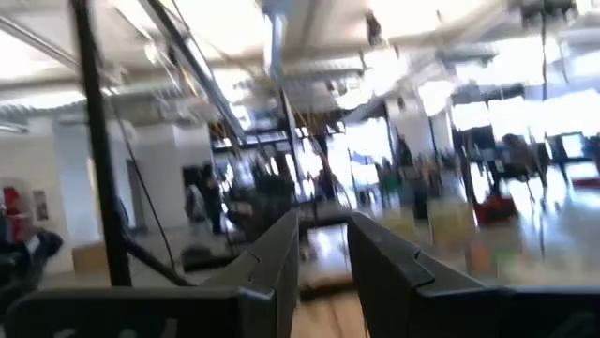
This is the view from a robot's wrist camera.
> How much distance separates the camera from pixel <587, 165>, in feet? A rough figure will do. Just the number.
13
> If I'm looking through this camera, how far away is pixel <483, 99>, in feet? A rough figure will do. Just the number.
14
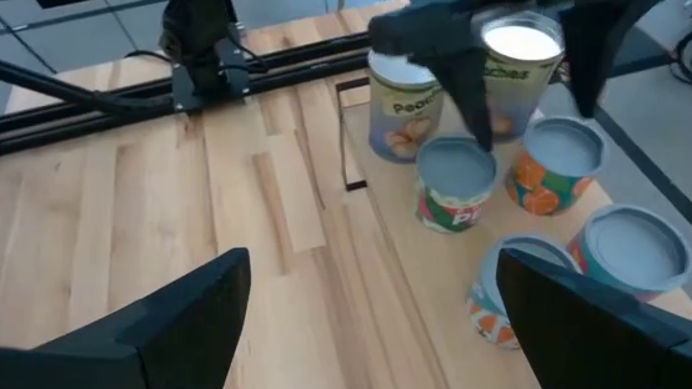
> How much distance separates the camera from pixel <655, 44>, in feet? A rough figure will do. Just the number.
6
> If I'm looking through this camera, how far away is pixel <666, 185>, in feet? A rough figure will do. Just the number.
5
